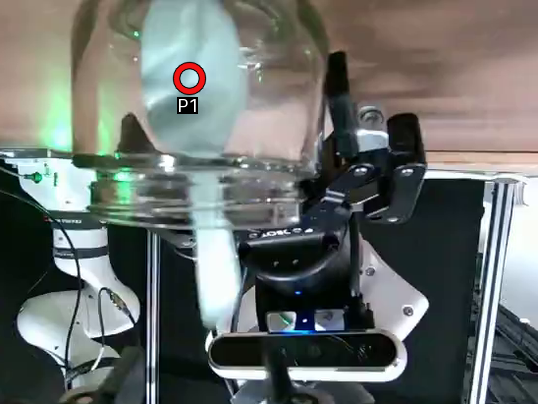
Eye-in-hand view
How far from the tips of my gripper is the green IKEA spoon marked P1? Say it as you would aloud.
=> eleven centimetres
